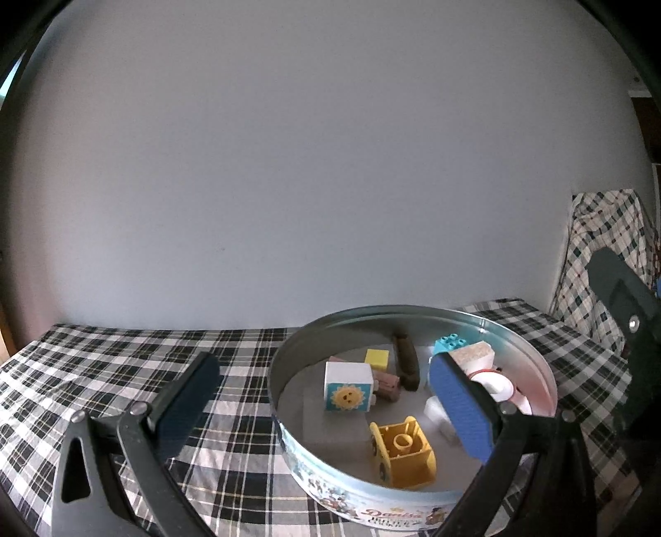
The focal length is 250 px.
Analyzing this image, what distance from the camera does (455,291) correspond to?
1.463ft

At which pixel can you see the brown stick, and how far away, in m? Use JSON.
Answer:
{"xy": [407, 368], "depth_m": 0.256}

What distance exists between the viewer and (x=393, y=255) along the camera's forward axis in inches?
16.23

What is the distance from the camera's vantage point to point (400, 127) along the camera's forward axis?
0.351 meters

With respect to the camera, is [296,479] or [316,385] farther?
[316,385]

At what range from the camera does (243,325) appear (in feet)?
1.366

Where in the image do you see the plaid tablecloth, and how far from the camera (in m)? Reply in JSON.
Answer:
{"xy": [124, 355], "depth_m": 0.301}

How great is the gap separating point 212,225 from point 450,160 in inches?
16.66

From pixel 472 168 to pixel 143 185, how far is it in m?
0.593

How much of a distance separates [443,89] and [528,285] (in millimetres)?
484

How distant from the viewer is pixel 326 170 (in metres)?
0.364

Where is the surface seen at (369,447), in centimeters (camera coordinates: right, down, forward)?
(3.5, 12.4, 16.1)

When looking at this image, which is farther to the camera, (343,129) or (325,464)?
(343,129)

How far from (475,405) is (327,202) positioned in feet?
1.170

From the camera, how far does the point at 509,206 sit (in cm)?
41.1

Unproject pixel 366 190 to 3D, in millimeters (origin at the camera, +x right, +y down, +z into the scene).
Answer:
(69, -146, 379)

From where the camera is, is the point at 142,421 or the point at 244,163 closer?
the point at 142,421

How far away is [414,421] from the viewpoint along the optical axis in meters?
0.155

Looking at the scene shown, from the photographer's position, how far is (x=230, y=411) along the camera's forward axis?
228 millimetres
